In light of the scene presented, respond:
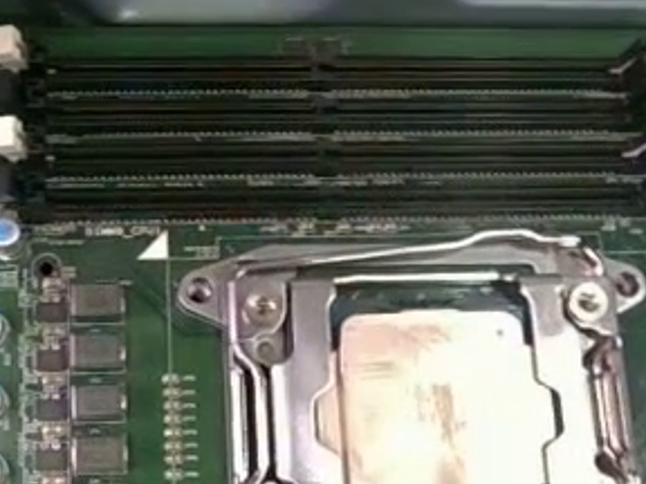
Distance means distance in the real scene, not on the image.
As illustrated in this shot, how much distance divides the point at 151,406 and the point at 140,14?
89mm

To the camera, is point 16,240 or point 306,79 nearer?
point 16,240

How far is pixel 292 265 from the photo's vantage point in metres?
0.190

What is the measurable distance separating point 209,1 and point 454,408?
0.103 metres

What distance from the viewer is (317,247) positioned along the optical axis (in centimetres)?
19.5

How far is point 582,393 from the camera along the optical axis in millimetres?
192

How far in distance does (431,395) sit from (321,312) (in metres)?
0.027

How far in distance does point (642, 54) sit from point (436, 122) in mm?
47

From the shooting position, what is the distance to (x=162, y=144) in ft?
0.630

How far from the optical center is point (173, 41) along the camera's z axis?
0.661 feet

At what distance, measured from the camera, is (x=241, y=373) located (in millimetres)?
182

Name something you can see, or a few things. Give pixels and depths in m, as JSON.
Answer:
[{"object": "cpu cover", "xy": [256, 391], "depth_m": 0.180}]

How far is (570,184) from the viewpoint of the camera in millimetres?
209

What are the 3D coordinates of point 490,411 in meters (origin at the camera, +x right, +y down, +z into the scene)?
(0.033, 0.034, 0.185)

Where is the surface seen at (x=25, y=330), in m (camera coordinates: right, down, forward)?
(-0.061, 0.018, 0.177)

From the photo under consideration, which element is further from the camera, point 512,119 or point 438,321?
point 512,119

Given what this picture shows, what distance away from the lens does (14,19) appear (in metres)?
0.194
